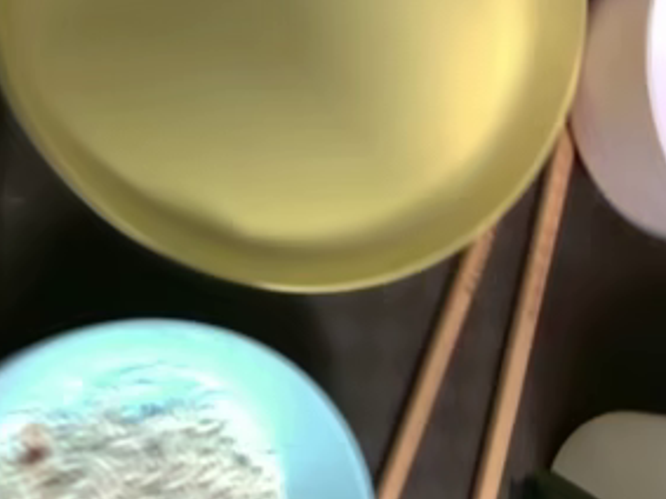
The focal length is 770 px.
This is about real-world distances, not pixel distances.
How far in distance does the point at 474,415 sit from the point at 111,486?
0.407 feet

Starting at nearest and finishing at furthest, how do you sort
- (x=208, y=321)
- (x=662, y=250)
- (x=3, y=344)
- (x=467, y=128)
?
(x=3, y=344)
(x=208, y=321)
(x=467, y=128)
(x=662, y=250)

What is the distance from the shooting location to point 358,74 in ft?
0.818

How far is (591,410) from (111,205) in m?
0.185

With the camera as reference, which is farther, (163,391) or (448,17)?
(448,17)

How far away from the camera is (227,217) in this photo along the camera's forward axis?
0.765 ft

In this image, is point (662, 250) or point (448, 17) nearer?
point (448, 17)

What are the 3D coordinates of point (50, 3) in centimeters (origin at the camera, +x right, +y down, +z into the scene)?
(-8.1, -7.1, 21.1)

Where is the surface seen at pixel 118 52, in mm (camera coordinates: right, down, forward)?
(-64, -59, 221)

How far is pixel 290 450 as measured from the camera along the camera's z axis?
22.9 centimetres

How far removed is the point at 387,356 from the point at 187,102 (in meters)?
0.105

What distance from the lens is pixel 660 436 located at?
0.808 ft

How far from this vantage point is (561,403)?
11.04 inches

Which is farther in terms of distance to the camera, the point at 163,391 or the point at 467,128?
the point at 467,128

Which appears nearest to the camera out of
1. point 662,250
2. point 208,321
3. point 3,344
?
point 3,344

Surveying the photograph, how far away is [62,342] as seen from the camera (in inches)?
6.94

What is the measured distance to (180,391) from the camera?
0.225m

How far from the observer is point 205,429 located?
229mm

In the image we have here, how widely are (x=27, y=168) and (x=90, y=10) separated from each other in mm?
50

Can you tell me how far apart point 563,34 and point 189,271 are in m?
0.141

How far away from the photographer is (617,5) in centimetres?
24.4

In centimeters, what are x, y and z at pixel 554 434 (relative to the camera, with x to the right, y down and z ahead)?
(7.7, 6.5, 28.0)

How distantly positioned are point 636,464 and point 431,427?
6.2cm
